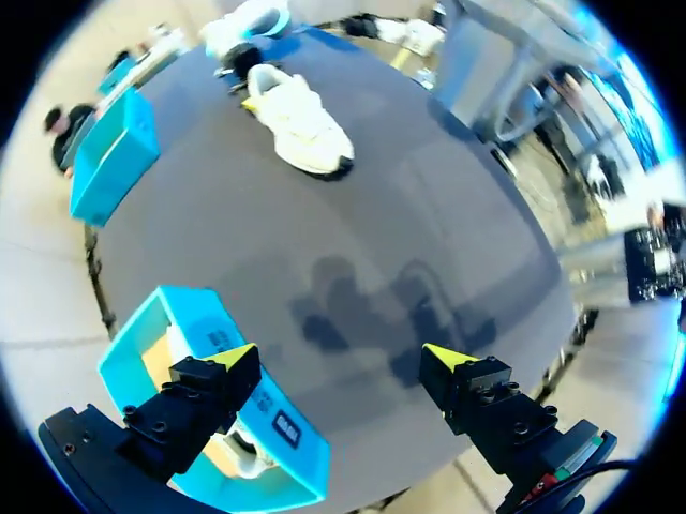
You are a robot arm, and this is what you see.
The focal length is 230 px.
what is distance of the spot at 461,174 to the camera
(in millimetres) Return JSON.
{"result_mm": 387}

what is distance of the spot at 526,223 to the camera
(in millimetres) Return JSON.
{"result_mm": 375}

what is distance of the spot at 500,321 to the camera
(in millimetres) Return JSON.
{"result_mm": 351}

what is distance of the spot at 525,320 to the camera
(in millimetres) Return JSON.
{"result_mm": 350}

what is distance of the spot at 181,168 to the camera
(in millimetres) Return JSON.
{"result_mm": 391}

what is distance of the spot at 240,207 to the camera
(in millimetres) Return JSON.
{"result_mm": 378}

